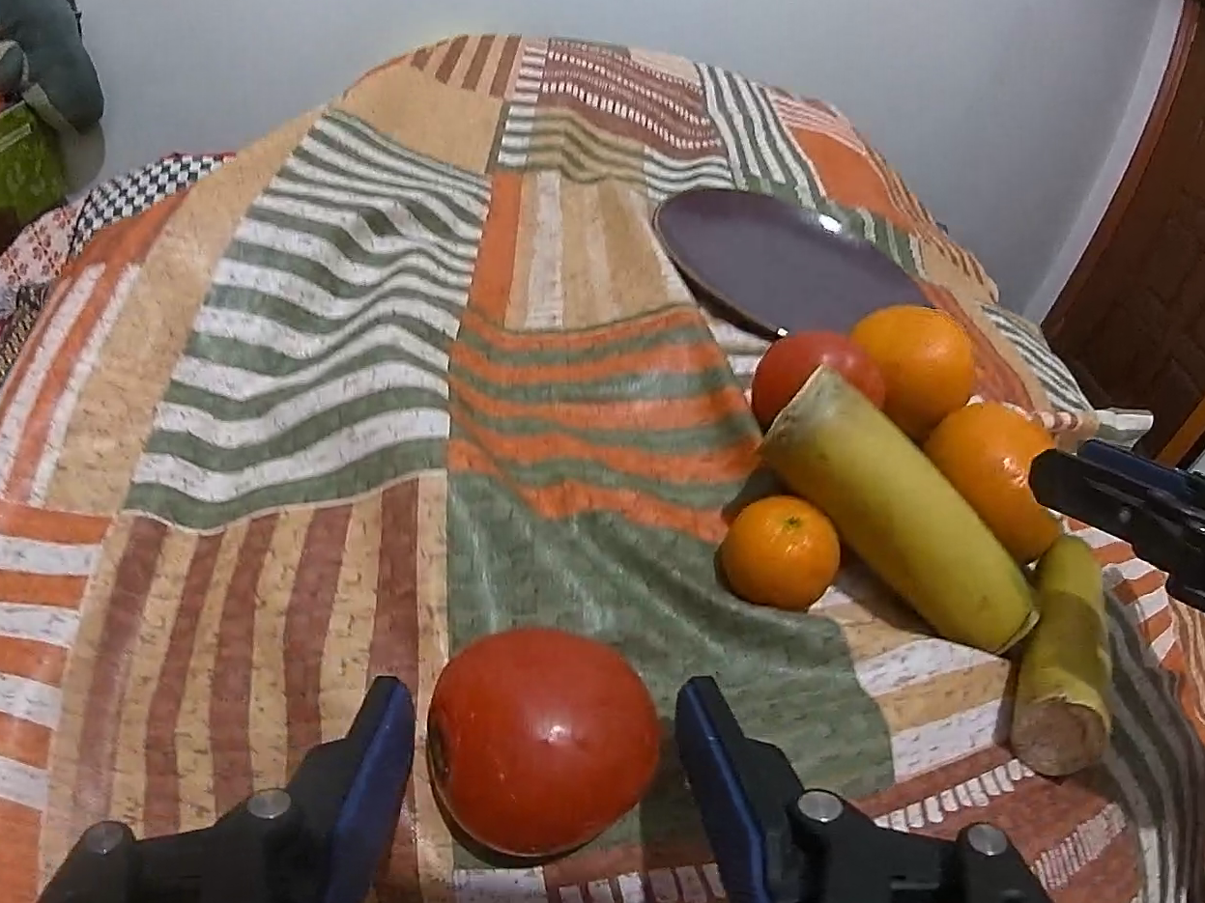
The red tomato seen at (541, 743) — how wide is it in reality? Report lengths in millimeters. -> I'd estimate 44 millimeters.
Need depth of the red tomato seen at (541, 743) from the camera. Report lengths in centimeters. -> It's 9.7 centimeters away.
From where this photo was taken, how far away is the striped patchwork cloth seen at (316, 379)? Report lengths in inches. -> 7.6 inches, roughly.
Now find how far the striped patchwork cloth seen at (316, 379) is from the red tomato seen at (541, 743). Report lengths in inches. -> 6.1 inches
